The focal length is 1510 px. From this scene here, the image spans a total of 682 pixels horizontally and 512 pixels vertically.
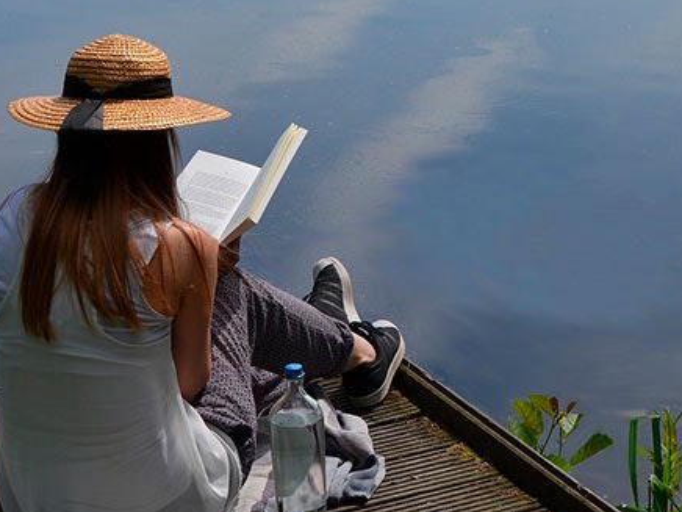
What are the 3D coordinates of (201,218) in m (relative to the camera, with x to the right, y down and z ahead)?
(-0.24, -0.07, 2.62)

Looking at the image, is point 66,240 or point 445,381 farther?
point 445,381

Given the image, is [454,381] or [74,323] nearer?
[74,323]

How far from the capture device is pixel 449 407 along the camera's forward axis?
9.96 feet

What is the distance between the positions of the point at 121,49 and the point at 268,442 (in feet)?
2.88

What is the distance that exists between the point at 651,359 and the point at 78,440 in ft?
8.35

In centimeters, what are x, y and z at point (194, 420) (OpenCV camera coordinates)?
(-23, 26, 238)

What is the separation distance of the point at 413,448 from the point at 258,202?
2.24ft

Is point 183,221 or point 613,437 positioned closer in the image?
point 183,221

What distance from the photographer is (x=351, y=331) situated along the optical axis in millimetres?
3067

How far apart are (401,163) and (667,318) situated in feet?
4.54

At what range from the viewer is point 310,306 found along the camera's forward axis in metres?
3.01

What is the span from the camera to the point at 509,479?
2.80 m

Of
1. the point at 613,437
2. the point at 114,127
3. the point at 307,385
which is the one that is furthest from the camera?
the point at 613,437

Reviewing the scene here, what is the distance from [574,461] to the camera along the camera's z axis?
10.4 ft

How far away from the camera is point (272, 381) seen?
9.46 feet

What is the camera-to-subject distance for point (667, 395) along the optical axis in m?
4.20

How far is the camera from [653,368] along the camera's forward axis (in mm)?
4356

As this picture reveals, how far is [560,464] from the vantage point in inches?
128

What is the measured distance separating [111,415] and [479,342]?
7.87 feet

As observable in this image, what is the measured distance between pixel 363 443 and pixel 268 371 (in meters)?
0.23

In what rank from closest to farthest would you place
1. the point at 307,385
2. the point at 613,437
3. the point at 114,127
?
the point at 114,127, the point at 307,385, the point at 613,437

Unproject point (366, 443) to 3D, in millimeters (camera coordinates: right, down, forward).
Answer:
(49, 352, 2845)
